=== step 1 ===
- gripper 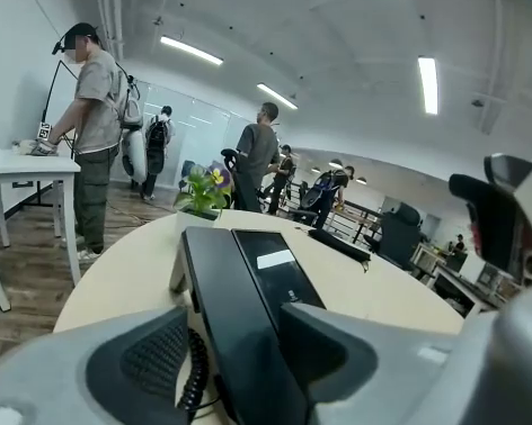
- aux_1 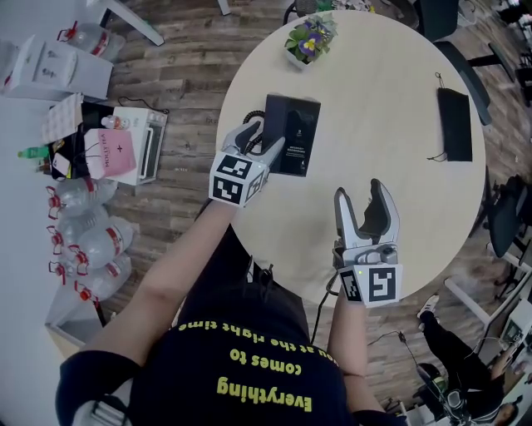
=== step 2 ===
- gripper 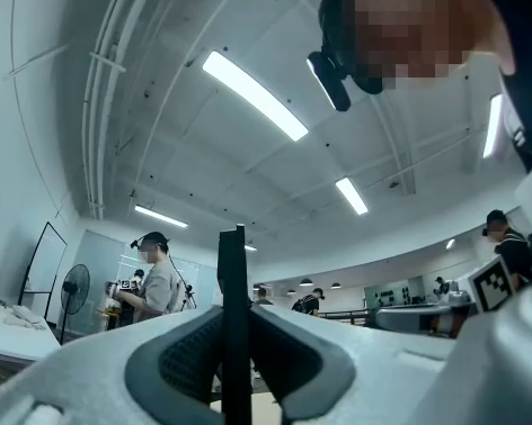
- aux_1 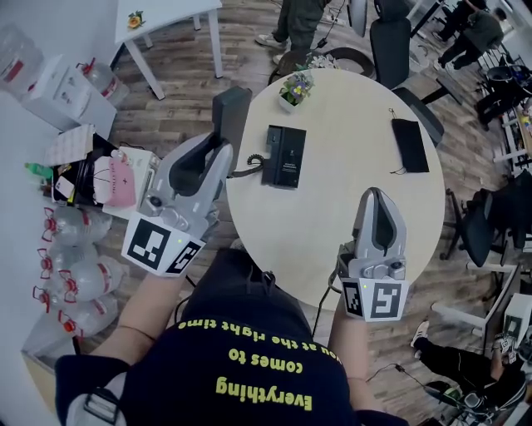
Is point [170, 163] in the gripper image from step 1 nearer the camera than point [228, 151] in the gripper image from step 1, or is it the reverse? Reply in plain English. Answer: Point [228, 151] in the gripper image from step 1 is the nearer one.
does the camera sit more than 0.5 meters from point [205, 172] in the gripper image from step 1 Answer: No.
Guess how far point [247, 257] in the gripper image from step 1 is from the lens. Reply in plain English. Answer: 0.15 meters, roughly.
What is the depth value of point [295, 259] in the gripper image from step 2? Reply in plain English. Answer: I'd say 5.08 meters.
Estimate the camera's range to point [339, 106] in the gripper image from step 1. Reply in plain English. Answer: Depth: 4.29 meters.
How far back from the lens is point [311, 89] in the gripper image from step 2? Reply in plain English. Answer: I'd estimate 2.08 meters.
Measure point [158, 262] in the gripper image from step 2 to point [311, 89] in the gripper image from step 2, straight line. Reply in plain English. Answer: I get 2.71 meters.
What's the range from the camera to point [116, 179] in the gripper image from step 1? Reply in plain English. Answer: Around 2.95 meters.
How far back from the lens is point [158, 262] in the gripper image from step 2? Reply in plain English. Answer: The depth is 1.08 meters.
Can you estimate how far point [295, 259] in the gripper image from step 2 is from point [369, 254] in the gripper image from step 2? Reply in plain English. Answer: About 2.09 meters.
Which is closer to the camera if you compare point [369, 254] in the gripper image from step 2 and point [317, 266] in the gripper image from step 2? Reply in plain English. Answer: Closer: point [369, 254] in the gripper image from step 2
